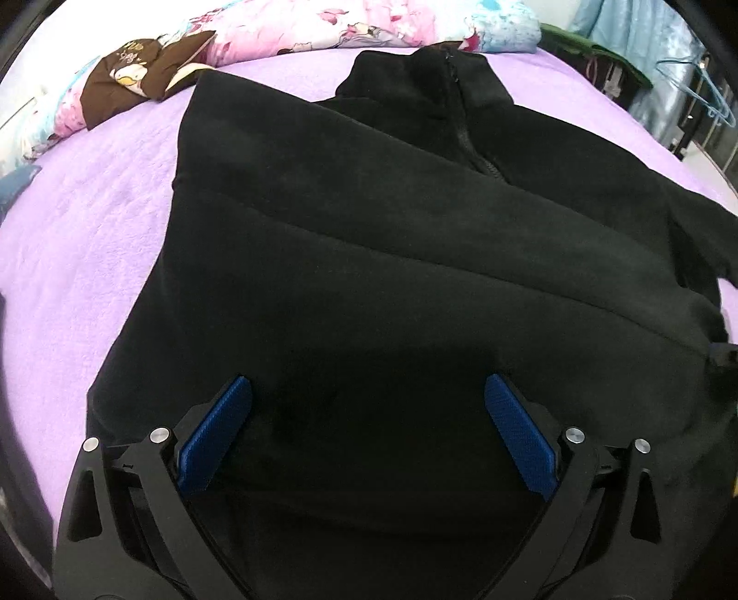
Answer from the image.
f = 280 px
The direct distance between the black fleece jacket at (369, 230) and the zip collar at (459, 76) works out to 20.6cm.
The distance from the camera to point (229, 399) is 9.5cm.
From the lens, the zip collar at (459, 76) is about 19.8cm away.
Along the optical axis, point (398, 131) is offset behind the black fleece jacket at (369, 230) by 7.8cm.
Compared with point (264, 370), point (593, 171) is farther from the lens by 6.7cm.
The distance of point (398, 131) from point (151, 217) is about 24.1cm.
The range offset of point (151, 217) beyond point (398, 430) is 9.7cm.
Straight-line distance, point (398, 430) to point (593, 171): 28.1cm.
